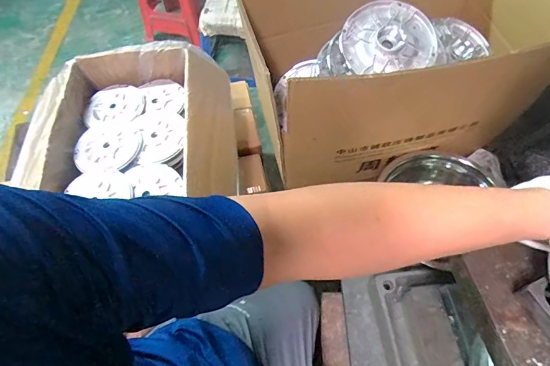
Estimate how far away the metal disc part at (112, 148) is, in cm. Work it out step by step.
Opposite edges: (74, 148), (142, 148)
Physical size ≈ 14.1 cm
Size in the image = 142 - 74 = 68 px
Focal length ≈ 380 px
Distance = focal length · physical size / size in the image = 380 · 14.1 / 68 = 78.8 cm
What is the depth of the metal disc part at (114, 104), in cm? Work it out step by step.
Opposite edges: (84, 112), (145, 103)
Physical size ≈ 14.1 cm
Size in the image = √((145 - 84)² + (112 - 103)²) = 62 px
Distance = focal length · physical size / size in the image = 380 · 14.1 / 62 = 86.4 cm
